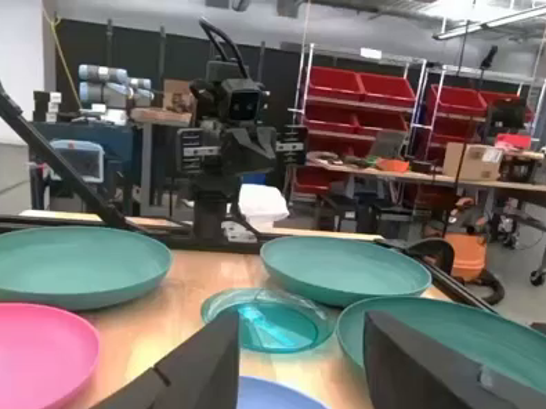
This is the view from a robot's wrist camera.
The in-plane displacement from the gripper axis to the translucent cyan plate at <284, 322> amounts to 2.0 centimetres right and 21.0 centimetres down.
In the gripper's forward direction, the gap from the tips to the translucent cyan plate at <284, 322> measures 37.4 centimetres.
